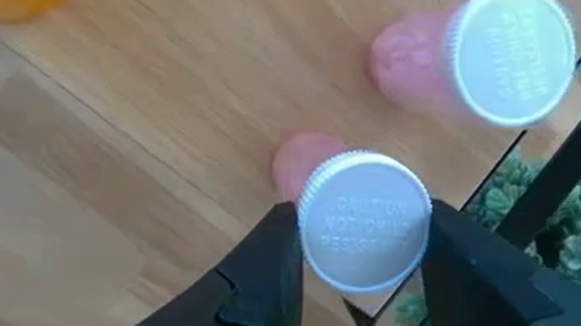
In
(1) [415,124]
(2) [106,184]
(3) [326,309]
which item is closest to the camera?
(1) [415,124]

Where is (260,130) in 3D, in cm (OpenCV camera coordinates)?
(-0.9, -1.0, 15.2)

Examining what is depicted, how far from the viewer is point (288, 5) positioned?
0.15 m

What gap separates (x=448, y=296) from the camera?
0.274ft

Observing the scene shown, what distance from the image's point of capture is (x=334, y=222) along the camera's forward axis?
0.316ft

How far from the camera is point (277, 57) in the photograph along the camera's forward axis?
148 millimetres

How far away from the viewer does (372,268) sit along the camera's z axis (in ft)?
0.32

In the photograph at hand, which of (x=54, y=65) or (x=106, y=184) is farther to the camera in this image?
(x=106, y=184)

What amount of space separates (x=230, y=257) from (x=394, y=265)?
0.113ft

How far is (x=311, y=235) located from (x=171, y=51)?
75mm

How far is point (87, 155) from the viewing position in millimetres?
286

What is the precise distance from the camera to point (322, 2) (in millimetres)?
147

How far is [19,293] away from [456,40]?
286 mm

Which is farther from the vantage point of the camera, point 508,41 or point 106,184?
point 106,184

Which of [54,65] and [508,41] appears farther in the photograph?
[54,65]

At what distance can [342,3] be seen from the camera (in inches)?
5.83

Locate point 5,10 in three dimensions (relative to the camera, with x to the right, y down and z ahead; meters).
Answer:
(-0.065, -0.035, 0.118)

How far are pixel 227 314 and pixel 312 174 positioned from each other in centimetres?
4.3

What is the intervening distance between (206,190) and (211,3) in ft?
0.18

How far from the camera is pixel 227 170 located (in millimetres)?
152

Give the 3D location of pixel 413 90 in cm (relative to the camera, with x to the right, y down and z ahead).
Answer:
(3.1, -1.8, 12.6)

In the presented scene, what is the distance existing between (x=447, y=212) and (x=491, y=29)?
36 mm

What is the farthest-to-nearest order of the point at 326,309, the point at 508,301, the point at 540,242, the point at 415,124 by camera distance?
the point at 326,309 → the point at 540,242 → the point at 415,124 → the point at 508,301
